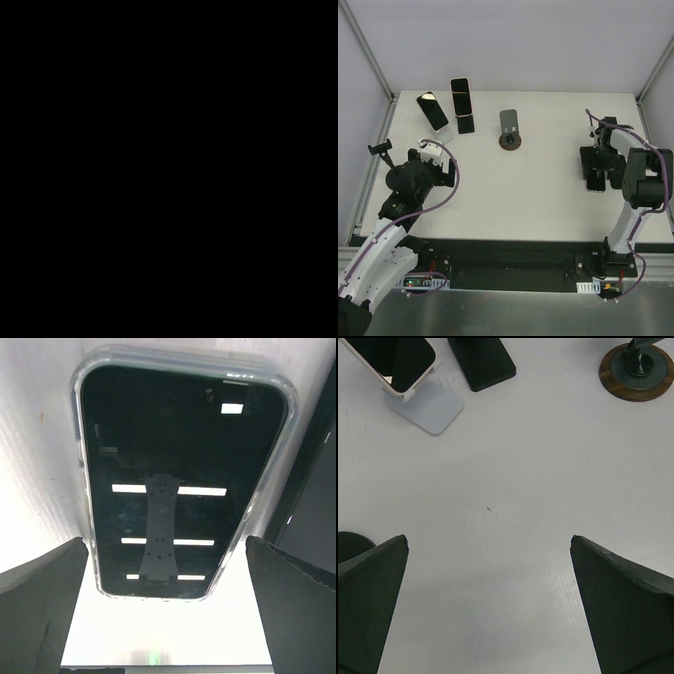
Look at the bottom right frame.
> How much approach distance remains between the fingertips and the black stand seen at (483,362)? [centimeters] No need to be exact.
33
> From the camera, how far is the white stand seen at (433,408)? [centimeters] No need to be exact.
38
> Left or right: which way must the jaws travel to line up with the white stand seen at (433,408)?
left
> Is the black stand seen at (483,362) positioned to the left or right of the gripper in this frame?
left
